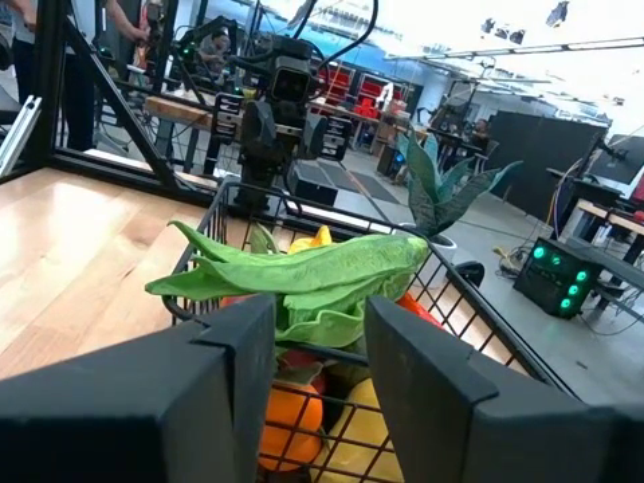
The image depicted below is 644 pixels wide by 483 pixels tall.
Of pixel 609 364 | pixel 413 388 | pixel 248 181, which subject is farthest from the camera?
pixel 609 364

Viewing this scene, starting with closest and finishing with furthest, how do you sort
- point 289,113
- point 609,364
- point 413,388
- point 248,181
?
point 413,388 < point 289,113 < point 248,181 < point 609,364

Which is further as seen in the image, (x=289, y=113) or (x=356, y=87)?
(x=356, y=87)

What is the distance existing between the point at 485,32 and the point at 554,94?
114.4 cm

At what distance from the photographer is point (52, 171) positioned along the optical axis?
0.706 metres

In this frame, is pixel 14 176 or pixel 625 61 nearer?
pixel 14 176

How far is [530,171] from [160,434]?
637.3 cm

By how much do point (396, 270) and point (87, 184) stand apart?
0.577 m

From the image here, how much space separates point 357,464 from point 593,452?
0.258m

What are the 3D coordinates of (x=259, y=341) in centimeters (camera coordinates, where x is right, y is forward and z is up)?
(-1.3, 8.6, -2.0)

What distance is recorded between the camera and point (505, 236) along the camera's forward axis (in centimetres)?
602.7

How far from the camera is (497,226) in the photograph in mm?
6160

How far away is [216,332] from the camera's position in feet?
0.239

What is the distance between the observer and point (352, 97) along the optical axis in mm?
5378

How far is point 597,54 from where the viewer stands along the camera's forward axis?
5266 mm

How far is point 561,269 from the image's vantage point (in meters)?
4.776

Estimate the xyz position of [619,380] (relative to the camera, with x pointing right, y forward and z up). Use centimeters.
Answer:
(227.5, 351.0, -106.9)

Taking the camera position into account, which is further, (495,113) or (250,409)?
(495,113)

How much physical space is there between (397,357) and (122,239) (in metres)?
0.541

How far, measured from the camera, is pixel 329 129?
63.0 cm

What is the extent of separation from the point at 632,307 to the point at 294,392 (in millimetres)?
5691

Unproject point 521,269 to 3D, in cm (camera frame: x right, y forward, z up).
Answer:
(236.7, 537.9, -32.8)

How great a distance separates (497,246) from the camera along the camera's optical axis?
5797mm
